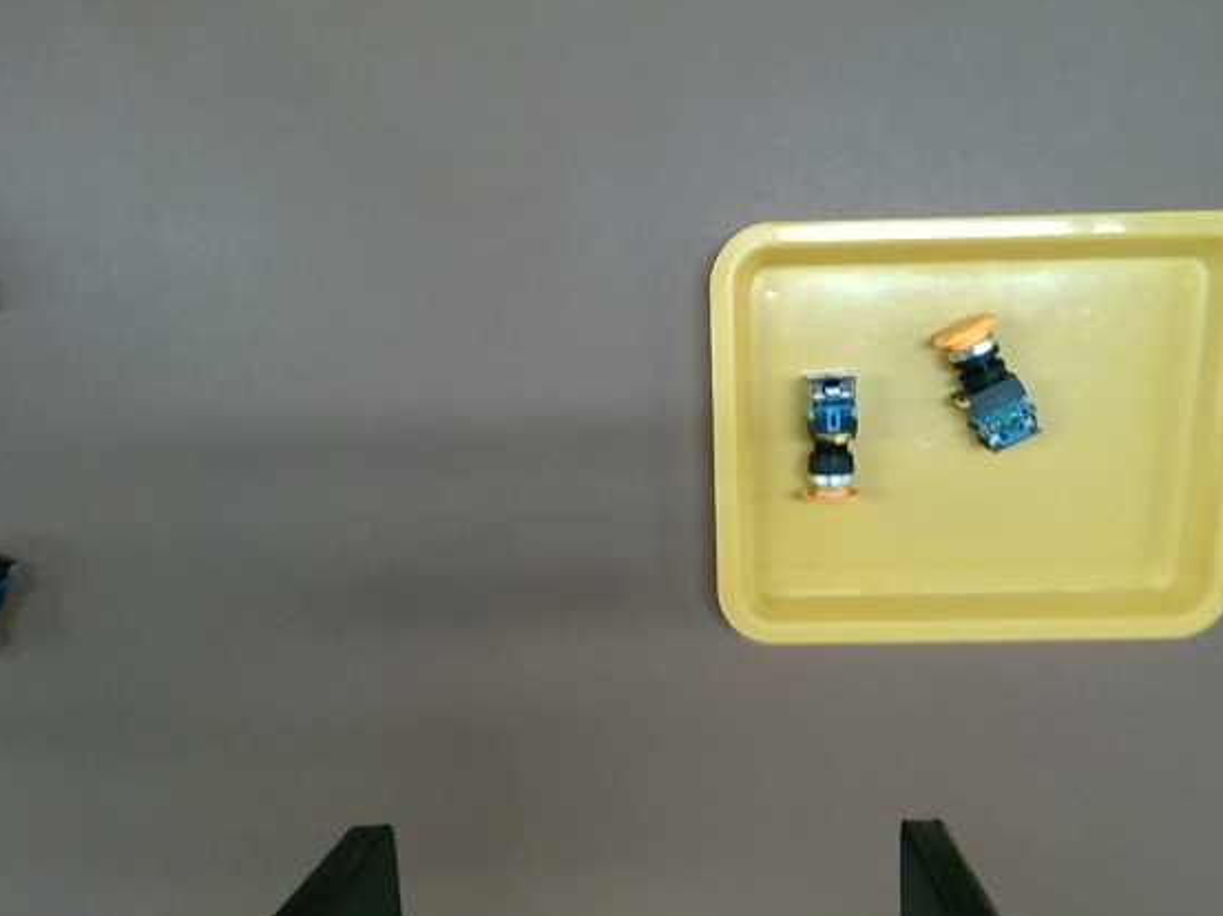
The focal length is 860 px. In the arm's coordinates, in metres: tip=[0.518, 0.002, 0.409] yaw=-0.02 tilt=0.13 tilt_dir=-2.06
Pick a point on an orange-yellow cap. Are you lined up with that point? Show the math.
Orange-yellow cap: pixel (958, 335)
Going straight down, the gripper lands at: (718, 480)
Offset right in the image: about 0.143 m
Offset up in the image: about 0.088 m
Image right, in the arm's axes = (cos(yaw), sin(yaw)) = (cos(-0.02), sin(-0.02)) = (1.000, -0.020)
Image up, in the arm's axes = (-sin(yaw), cos(yaw)) = (0.020, 1.000)
Move = offset right * image right + offset up * image up = 0.143 * (1.000, -0.020) + 0.088 * (0.020, 1.000) = (0.145, 0.085) m
New position = tip + move = (0.518, 0.002) + (0.145, 0.085) = (0.663, 0.087) m
Length of the move = sqrt(0.145^2 + 0.085^2) = 0.168 m
Lined up (within 0.02 m)? 0.168 >= 0.02, so no
